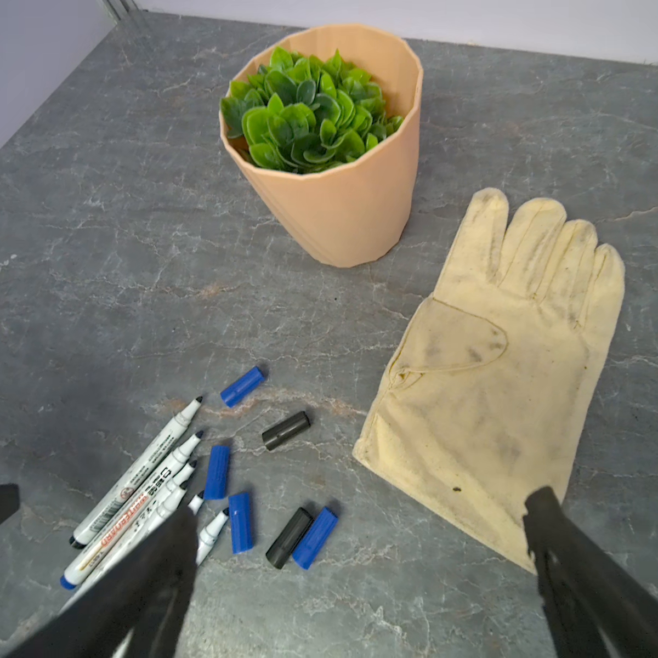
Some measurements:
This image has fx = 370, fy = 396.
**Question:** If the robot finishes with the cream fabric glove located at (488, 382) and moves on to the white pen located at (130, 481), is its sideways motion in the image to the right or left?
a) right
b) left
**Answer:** b

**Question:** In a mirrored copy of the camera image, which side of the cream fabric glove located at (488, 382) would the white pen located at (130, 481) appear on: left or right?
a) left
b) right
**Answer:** b

